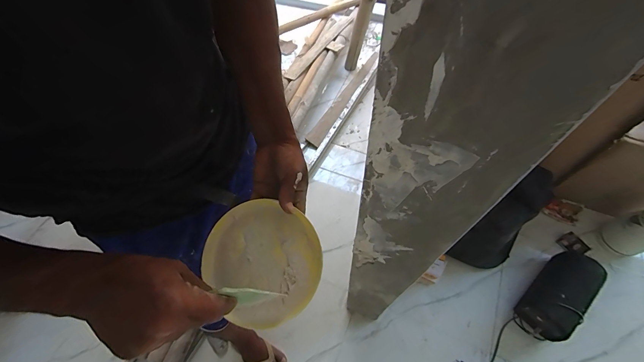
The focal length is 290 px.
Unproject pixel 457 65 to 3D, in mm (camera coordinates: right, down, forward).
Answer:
(77, -66, 164)

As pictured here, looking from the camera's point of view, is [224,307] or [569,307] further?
[569,307]

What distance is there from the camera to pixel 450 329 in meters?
1.086

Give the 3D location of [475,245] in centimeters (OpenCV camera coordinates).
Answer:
(56.9, 23.8, 107.3)

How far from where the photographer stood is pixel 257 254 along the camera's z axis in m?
0.441

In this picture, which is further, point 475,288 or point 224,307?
point 475,288

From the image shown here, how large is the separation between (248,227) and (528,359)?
1175 mm

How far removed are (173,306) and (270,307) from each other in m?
0.178

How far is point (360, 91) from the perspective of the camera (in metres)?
1.629

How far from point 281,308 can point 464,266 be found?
995 mm

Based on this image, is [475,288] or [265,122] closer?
[265,122]

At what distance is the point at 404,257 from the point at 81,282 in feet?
1.291

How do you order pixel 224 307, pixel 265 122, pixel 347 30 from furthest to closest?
1. pixel 347 30
2. pixel 265 122
3. pixel 224 307

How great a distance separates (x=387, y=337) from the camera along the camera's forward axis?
108.6cm

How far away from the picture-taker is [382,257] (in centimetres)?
48.6

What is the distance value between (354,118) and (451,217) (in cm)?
138.7

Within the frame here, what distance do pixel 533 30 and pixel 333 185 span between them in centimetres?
126.7

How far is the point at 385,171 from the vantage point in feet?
0.905

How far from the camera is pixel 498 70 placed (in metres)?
0.157

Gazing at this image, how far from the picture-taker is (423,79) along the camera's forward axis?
0.590 feet

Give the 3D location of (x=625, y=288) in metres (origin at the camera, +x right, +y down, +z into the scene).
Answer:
(1.202, 0.426, 1.146)

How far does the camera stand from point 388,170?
273 mm

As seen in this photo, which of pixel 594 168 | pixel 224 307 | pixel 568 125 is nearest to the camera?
pixel 568 125
